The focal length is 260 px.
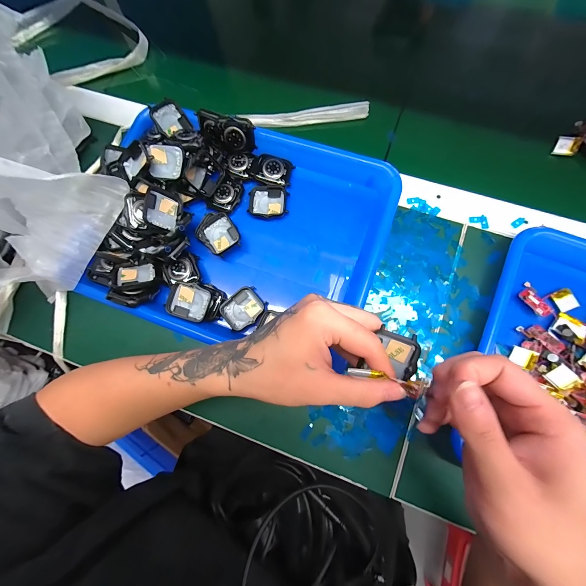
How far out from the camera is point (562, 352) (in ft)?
0.810

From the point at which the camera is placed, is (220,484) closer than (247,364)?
No

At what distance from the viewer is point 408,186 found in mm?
304

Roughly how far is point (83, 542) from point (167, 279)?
9.04 inches

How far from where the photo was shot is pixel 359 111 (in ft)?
1.080

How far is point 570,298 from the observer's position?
26.1 cm

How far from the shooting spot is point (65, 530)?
0.201 metres

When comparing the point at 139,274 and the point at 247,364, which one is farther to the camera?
the point at 139,274

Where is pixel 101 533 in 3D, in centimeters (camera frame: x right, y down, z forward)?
(-16.2, 20.3, 21.7)

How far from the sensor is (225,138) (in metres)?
0.294

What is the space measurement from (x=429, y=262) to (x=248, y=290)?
20.7 cm

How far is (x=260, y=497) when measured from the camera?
32.0cm

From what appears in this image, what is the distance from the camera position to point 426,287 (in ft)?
0.932

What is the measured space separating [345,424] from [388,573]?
0.781 ft

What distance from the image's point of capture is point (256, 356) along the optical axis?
17.7cm

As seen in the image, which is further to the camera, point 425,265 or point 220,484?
point 220,484

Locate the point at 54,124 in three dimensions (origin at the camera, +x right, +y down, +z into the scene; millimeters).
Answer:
(-261, -184, 280)

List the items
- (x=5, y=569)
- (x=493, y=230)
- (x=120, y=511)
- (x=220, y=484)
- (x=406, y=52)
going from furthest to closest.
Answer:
(x=406, y=52) > (x=220, y=484) > (x=493, y=230) > (x=120, y=511) > (x=5, y=569)

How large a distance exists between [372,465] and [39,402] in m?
0.313

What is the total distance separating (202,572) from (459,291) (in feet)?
1.210

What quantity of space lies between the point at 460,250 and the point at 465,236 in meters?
0.018

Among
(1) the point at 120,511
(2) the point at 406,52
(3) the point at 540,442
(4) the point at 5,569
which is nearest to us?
(3) the point at 540,442

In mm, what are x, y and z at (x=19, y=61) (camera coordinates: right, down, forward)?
(-274, -232, 257)
